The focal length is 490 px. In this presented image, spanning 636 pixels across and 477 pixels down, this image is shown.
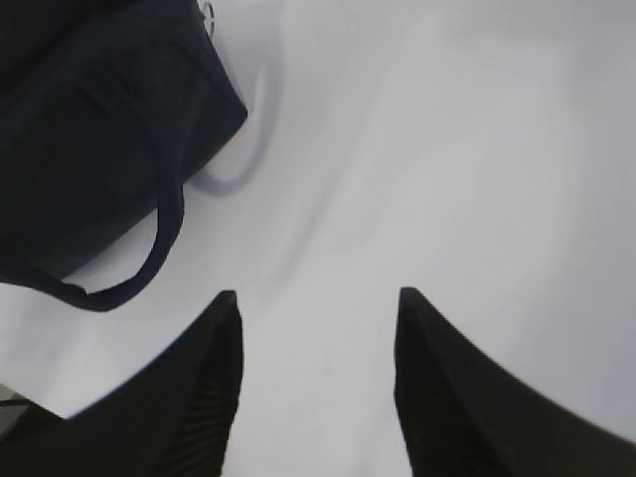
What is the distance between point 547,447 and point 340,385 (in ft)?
1.263

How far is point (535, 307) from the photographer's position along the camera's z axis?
1.425ft

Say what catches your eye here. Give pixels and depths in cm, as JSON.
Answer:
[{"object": "lunch bag", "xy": [89, 129], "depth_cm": 27.4}]

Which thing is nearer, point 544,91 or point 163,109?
point 163,109

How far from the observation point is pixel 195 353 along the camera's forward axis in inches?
3.43

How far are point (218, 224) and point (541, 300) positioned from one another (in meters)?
0.296

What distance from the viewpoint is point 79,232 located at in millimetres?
324

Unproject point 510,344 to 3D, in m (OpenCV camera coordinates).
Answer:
(0.167, 0.109, 0.431)

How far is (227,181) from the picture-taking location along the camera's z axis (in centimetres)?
44.4

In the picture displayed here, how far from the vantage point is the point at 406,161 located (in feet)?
1.463

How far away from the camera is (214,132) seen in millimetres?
413

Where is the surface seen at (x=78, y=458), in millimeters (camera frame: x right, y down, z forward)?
(-29, 28, 58)

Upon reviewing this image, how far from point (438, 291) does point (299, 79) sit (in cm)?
23.2

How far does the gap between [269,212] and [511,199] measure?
8.61 inches

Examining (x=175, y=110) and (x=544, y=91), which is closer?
(x=175, y=110)

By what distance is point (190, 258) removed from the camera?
1.435ft

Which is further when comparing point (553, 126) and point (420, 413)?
point (553, 126)

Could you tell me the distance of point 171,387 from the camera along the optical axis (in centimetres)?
7.7
